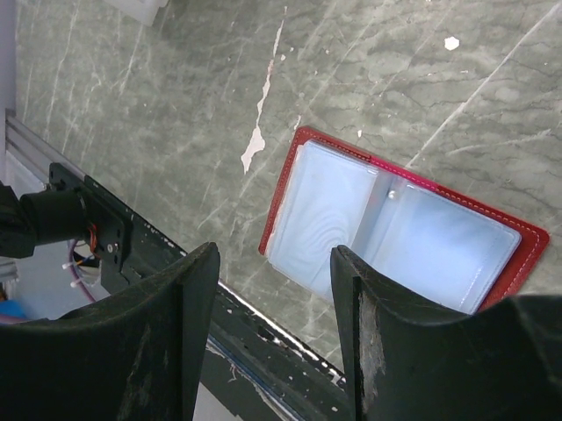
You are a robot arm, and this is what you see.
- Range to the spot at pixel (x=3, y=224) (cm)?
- Looks like 34.4 cm.
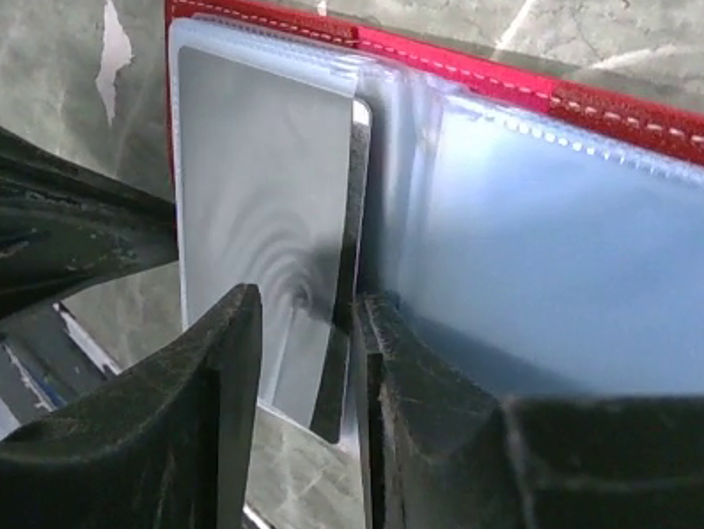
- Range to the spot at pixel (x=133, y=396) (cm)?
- Looks like 8.7 cm.
